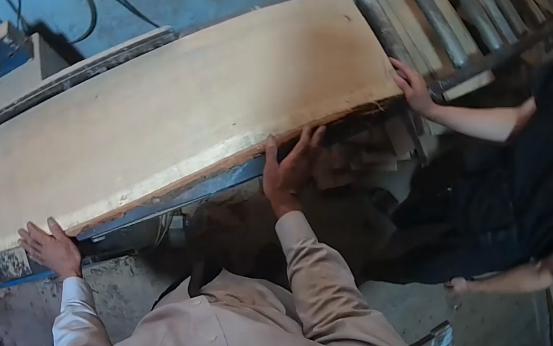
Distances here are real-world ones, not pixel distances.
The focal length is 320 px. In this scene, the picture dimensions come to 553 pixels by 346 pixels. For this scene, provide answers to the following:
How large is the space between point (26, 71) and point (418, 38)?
1.328 metres

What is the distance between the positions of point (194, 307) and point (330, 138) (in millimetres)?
444

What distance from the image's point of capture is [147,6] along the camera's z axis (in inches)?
42.10

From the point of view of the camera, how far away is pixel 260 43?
0.674 m

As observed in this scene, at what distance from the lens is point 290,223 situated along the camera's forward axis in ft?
1.855

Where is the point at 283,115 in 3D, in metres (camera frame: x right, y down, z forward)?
(0.016, -0.122, 0.669)

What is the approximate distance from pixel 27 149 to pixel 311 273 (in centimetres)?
71.7

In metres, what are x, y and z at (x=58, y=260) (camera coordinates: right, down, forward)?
(-0.455, 0.205, 0.550)

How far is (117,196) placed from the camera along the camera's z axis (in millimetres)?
611

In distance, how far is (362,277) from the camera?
55.63 inches

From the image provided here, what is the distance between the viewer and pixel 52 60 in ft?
2.458

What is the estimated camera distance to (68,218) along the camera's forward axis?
1.952ft

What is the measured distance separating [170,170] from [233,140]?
145 millimetres

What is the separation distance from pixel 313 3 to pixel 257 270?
1.103 meters

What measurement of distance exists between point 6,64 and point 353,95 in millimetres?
951

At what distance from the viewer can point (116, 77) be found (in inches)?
25.16

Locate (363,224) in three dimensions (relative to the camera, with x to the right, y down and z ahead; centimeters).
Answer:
(43.7, 26.6, 155.2)

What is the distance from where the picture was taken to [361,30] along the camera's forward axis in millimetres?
711
